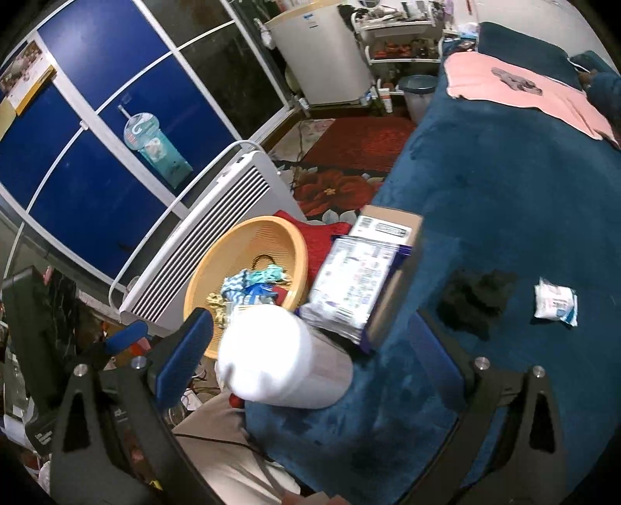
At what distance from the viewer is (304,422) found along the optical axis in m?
0.260

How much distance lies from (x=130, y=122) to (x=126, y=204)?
46.3 cm

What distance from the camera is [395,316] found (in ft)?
0.957

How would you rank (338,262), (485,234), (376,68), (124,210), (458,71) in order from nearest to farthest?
(338,262) → (485,234) → (458,71) → (124,210) → (376,68)

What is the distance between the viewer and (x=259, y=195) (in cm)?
77.8

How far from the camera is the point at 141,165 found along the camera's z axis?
1.037m

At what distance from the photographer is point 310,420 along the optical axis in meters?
0.257

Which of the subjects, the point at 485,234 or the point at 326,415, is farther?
the point at 485,234

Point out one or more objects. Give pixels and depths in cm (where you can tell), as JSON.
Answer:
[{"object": "orange mesh basket", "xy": [248, 241]}, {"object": "black fluffy scrunchie", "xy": [475, 297], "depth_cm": 22.1}, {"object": "printed bag", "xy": [356, 279], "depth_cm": 23.0}, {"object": "white cylinder", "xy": [281, 355], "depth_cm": 18.0}, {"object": "small white wrapped packet", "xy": [555, 301]}]

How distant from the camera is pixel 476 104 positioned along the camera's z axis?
1.555 ft

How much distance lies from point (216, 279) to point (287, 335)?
0.338 m

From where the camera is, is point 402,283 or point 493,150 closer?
point 402,283

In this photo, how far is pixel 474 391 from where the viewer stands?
5.5 cm

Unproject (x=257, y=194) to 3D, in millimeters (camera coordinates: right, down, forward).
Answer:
(-164, -179, 766)

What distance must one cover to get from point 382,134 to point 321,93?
571 mm

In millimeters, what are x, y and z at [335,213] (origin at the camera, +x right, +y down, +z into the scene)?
(134, -161, 1085)

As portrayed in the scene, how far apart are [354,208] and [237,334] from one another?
927 mm

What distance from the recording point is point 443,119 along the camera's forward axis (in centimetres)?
48.9
